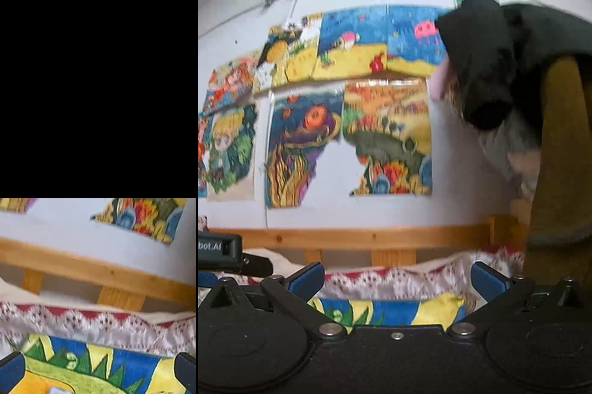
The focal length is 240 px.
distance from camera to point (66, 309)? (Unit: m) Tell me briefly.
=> 0.478 m or so.
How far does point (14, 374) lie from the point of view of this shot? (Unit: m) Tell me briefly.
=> It's roughly 0.118 m from the lens.
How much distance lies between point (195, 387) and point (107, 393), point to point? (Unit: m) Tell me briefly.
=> That's roughly 0.309 m.
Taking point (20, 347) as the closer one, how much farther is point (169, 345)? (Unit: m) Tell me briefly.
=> Something like 0.096 m.
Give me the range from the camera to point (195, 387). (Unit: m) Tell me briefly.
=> Roughly 0.105 m from the viewpoint.
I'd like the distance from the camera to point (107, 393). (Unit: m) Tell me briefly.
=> I'd say 0.386 m.
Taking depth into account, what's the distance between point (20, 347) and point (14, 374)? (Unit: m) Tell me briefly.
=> About 0.326 m apart.
